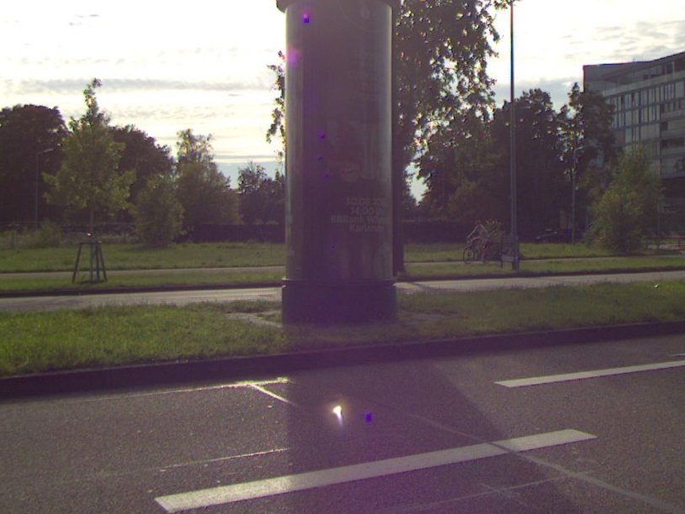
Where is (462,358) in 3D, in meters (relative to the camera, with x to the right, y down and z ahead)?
(1.23, 0.99, 8.55)

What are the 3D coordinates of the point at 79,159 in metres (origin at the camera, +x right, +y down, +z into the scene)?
(-6.94, -2.46, 21.55)

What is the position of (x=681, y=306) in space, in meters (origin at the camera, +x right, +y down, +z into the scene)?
(4.63, 0.63, 11.45)

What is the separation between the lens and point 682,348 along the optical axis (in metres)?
9.29

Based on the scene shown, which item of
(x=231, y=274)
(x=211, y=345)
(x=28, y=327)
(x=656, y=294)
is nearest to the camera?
(x=211, y=345)

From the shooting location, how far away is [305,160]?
33.9ft

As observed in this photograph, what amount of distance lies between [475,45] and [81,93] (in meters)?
12.0

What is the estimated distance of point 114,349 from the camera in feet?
24.6

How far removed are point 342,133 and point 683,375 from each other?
480 centimetres

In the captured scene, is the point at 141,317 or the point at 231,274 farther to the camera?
the point at 231,274

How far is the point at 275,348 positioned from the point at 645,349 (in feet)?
13.5

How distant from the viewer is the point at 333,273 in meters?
10.3

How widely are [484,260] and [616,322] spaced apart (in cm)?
2141

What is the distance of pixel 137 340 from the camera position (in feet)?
26.3

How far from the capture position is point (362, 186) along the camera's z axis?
10416mm

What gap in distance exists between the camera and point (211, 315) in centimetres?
1019

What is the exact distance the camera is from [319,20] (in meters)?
10.2

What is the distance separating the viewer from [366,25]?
34.0 feet

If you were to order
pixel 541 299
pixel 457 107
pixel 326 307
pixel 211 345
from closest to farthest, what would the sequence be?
1. pixel 211 345
2. pixel 326 307
3. pixel 541 299
4. pixel 457 107

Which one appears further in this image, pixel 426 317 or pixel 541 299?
pixel 541 299

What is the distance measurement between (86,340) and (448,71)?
20.7 meters

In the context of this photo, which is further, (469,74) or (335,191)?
(469,74)

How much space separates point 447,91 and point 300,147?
19.3 metres
